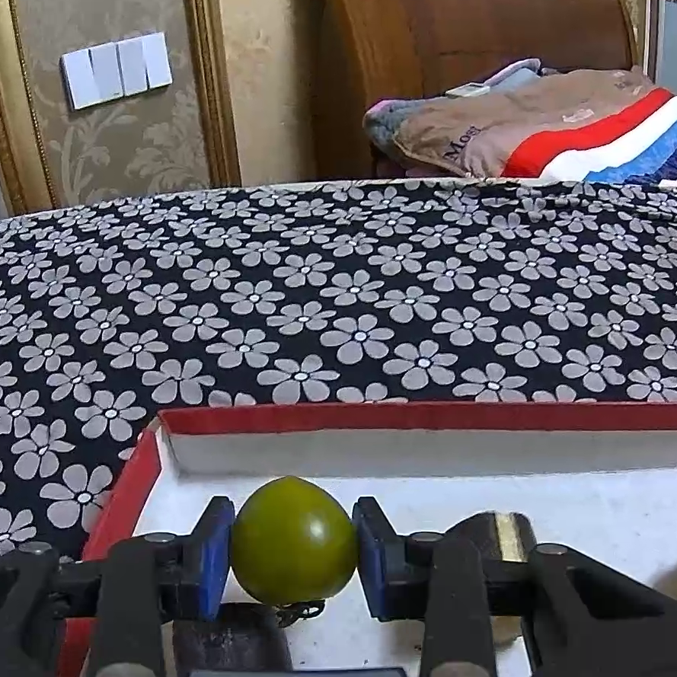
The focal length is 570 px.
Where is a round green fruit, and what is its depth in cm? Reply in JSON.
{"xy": [292, 538], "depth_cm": 13.2}
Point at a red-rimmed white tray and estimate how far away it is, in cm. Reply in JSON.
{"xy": [623, 483], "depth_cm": 20.6}
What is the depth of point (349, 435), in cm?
21.2
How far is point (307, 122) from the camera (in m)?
1.09
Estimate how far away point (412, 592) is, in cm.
9.7
